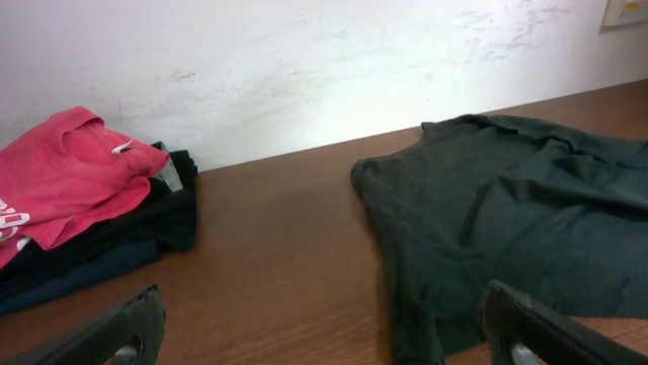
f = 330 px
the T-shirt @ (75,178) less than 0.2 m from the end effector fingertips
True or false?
False
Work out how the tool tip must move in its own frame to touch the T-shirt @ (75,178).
Left 0.284 m, down 0.086 m, forward 0.263 m
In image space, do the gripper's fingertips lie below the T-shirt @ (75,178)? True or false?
True
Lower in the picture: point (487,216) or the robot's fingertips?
The robot's fingertips
